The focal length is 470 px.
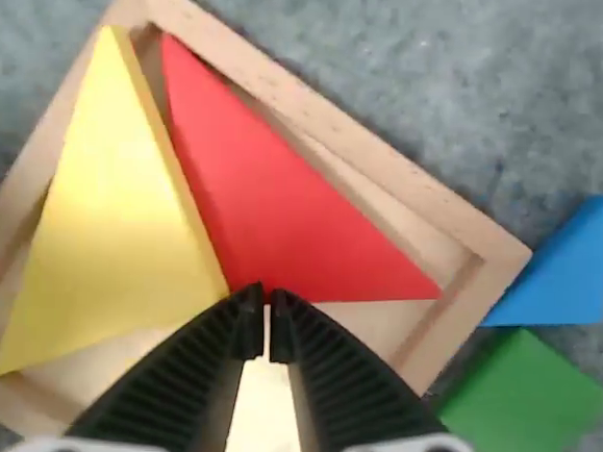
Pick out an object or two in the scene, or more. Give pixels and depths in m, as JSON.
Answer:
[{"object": "blue triangle", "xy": [562, 271], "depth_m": 0.127}]

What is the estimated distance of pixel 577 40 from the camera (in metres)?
0.125

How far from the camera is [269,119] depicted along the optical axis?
12.4 cm

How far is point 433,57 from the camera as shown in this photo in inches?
4.90

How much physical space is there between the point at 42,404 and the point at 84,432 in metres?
0.065

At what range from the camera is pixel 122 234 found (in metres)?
0.118

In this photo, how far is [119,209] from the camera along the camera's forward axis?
0.117 m

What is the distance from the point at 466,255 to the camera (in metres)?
0.130

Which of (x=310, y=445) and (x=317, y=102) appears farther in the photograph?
(x=317, y=102)

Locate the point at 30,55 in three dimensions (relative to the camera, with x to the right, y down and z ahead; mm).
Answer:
(-71, -45, 122)

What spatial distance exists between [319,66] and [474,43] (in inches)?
1.60

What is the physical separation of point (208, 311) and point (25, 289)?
5.2cm

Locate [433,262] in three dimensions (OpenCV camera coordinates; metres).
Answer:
(0.036, 0.010, 0.131)

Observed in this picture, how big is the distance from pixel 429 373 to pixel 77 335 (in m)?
0.094

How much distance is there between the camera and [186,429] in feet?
0.264

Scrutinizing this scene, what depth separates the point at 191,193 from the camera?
12.3cm

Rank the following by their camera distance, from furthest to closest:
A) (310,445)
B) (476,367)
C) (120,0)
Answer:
(476,367), (120,0), (310,445)
